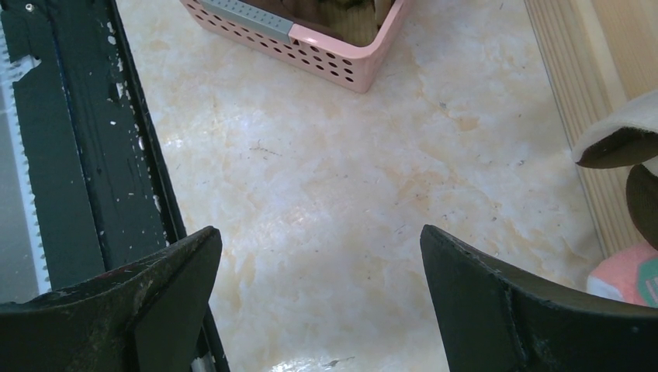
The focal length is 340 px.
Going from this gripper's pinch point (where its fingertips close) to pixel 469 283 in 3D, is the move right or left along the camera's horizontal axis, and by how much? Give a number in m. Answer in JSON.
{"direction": "right", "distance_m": 0.046}

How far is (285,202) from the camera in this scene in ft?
1.001

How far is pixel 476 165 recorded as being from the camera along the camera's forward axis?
0.296m

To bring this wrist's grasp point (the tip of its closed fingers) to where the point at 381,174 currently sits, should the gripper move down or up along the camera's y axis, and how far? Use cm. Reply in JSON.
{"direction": "up", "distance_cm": 3.3}

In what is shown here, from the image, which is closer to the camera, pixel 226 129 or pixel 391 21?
pixel 391 21

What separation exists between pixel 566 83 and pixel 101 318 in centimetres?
34.9

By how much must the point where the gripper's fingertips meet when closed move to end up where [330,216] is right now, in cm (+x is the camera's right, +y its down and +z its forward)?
(0.5, 0.5, 15.1)

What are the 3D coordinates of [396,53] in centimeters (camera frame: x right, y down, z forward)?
(6.5, -13.1, 32.3)

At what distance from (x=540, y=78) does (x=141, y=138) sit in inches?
15.12

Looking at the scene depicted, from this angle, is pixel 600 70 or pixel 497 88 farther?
pixel 497 88

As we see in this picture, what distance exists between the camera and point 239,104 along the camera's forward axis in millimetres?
328

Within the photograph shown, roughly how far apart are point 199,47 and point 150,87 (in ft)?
0.211

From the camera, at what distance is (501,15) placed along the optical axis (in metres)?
0.320

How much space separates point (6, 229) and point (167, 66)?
22.0 centimetres

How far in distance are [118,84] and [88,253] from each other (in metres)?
0.171

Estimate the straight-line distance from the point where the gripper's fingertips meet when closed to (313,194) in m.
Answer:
0.157

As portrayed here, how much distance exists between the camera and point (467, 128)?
30.3cm

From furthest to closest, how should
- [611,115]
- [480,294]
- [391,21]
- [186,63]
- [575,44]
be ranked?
[186,63], [575,44], [391,21], [611,115], [480,294]

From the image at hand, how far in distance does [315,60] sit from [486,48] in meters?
0.165

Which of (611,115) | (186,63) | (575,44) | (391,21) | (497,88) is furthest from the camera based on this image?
(186,63)

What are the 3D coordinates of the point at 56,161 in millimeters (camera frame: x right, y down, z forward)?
(-268, -26, 326)

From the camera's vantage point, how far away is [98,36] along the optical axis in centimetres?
35.4

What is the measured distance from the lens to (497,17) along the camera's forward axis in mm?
320

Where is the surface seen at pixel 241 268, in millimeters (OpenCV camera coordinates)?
(-78, 71, 298)

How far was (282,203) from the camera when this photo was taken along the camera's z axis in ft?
1.002

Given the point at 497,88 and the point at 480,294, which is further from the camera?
the point at 497,88

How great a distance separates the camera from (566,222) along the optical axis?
281 mm
